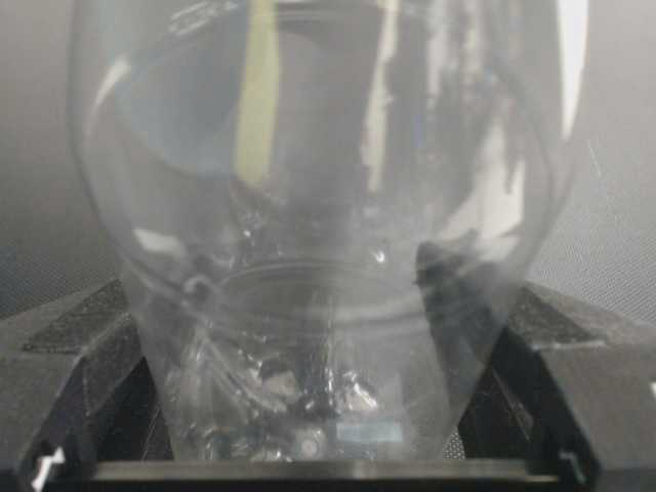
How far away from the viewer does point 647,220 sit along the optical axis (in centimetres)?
25.3

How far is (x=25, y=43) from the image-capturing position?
26.4 cm
